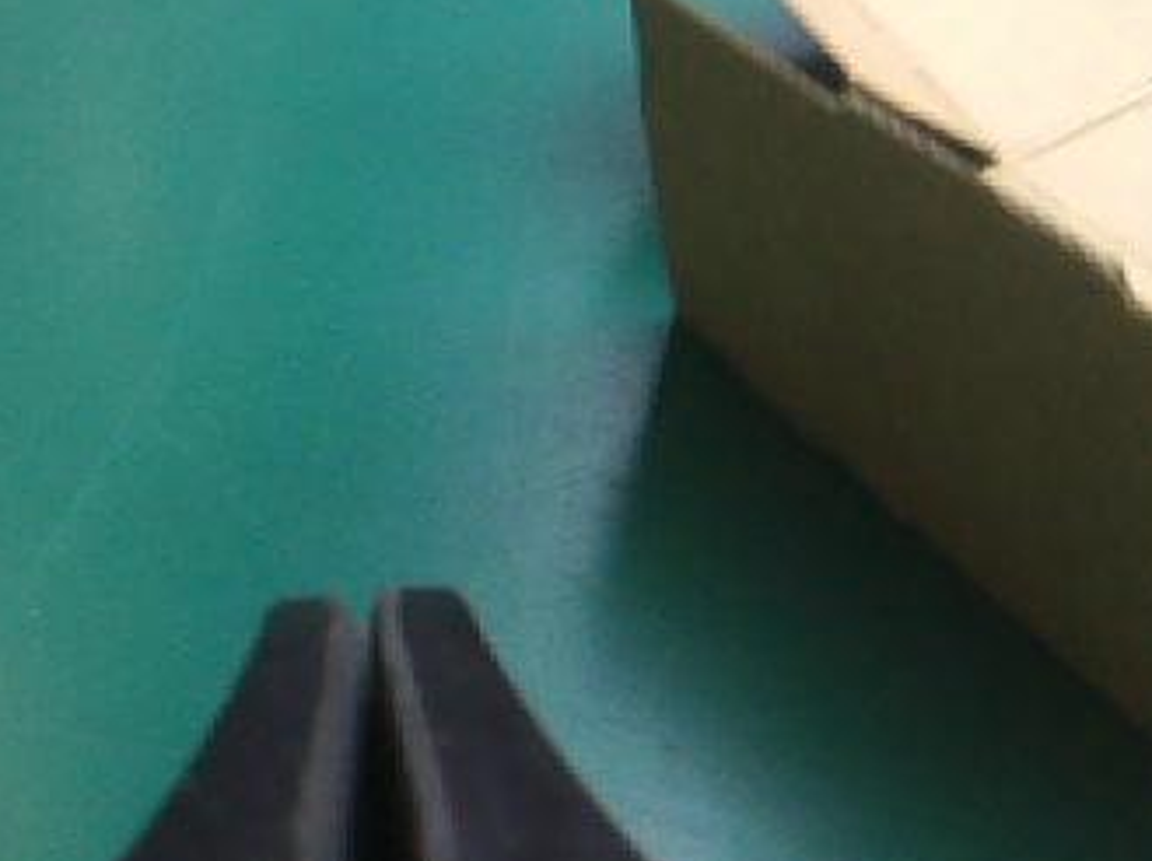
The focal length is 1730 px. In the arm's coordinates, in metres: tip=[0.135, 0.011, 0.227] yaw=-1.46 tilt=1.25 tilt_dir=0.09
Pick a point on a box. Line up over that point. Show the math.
Box: at (1094, 425)
Spot straight below the gripper: below the image
Error right in the image ≈ 0.126 m
Error up in the image ≈ 0.128 m
Image right, in the arm's axes = (cos(yaw), sin(yaw)) = (cos(-1.46), sin(-1.46)) = (0.111, -0.994)
Image up, in the arm's axes = (-sin(yaw), cos(yaw)) = (0.994, 0.111)
Move = error right × image right + error up × image up = 0.126 × (0.111, -0.994) + 0.128 × (0.994, 0.111) = (0.141, -0.111) m
New position = tip + move = (0.135, 0.011) + (0.141, -0.111) = (0.276, -0.100) m
Distance to move = √(0.141² + (-0.111)²) = 0.179 m
Already lined up (within 0.02 m)? 0.179 ≥ 0.02, so no
